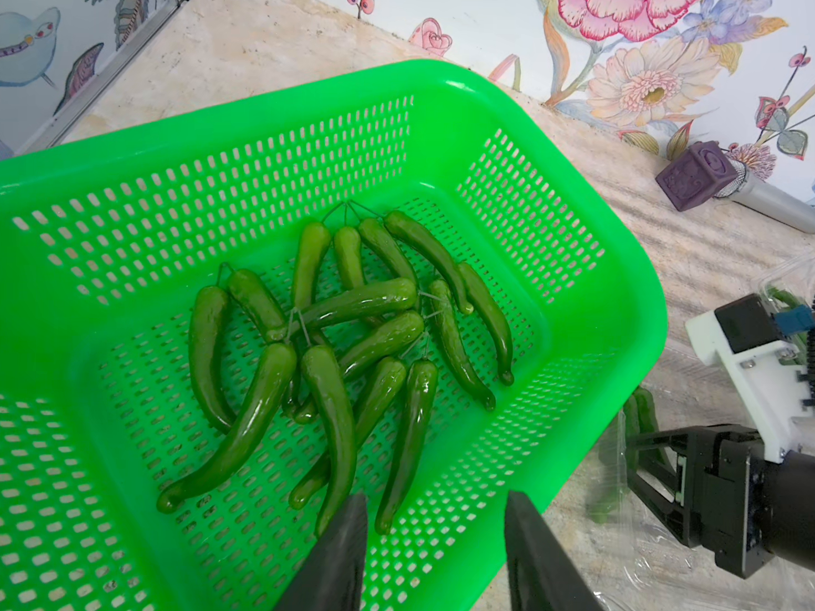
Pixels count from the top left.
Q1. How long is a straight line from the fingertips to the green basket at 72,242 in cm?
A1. 22.8 cm from the fingertips.

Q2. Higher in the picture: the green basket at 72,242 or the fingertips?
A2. In the picture, the green basket at 72,242 appears higher than the fingertips.

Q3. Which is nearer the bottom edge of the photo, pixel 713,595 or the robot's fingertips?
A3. Pixel 713,595 is closer to the bottom edge than the robot's fingertips.

